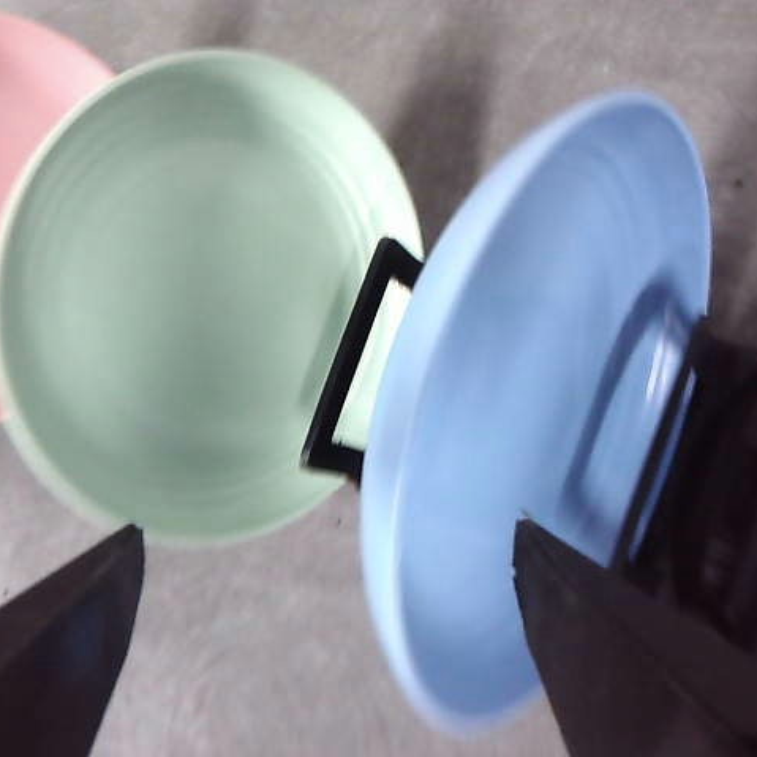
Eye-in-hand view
Query: If a crop mistakenly cut the part of the light blue plate at (557, 305) out of the photo, which half was removed, right or left?
Result: right
Query: Which half of the photo could be discarded by mistake without losing the part of the pale green plate at (192, 226), right or left?
Result: right
